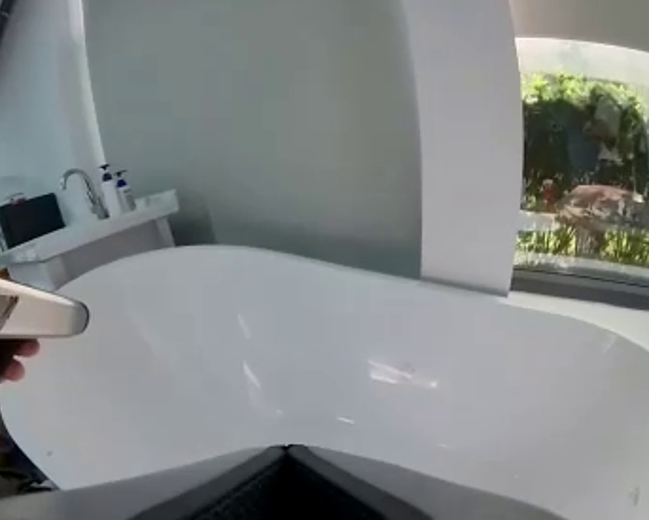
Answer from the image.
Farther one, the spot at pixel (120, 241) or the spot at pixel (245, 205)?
The spot at pixel (245, 205).
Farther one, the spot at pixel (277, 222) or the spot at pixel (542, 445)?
The spot at pixel (277, 222).
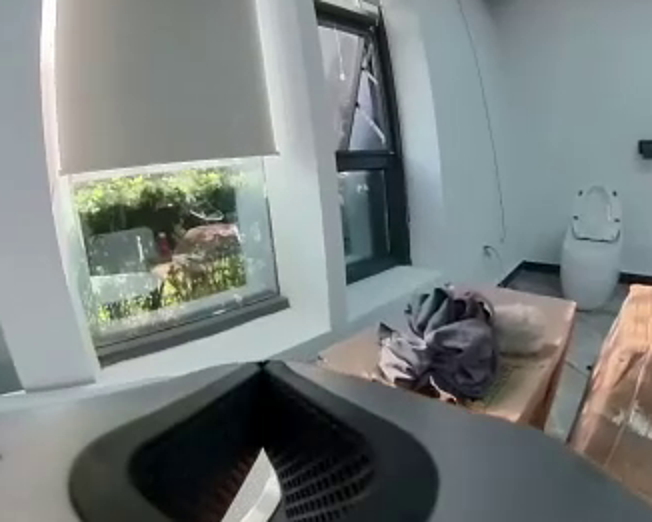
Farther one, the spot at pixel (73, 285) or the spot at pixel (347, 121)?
The spot at pixel (347, 121).
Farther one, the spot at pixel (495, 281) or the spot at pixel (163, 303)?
The spot at pixel (495, 281).
